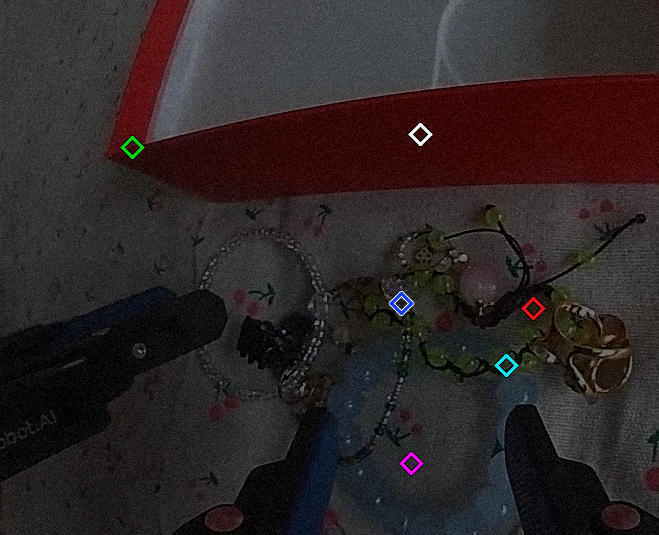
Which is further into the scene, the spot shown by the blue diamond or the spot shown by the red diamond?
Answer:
the spot shown by the blue diamond
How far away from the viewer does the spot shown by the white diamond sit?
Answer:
around 124 mm
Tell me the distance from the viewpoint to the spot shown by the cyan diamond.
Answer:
around 137 mm
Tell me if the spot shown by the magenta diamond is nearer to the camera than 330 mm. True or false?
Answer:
true
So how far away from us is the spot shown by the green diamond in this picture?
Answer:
around 163 mm
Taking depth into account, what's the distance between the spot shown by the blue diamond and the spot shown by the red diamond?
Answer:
around 41 mm
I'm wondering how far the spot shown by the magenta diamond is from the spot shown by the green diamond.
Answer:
around 136 mm
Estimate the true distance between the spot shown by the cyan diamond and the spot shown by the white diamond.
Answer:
around 68 mm
